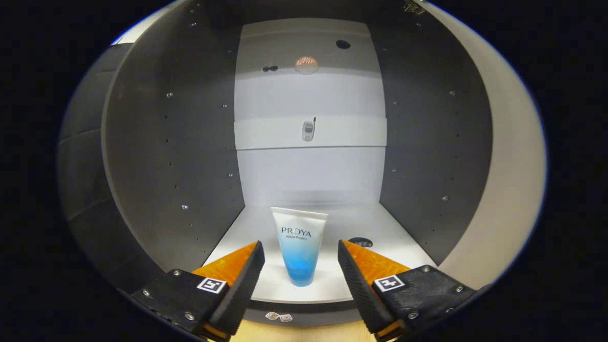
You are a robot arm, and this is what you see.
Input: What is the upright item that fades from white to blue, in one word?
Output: Tube
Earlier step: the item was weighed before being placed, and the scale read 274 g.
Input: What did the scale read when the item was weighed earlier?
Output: 274 g
Input: 60 cm: is the surface at (381, 82) farther than that from the camera?
Output: Nope
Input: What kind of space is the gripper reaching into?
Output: A cabinet-like compartment
Input: Which is nearest the camera out of the white-to-blue cosmetic tube @ (299, 246) and the cabinet @ (176, 151)?
Output: white-to-blue cosmetic tube
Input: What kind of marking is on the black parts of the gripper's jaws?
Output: Black-and-white square tags
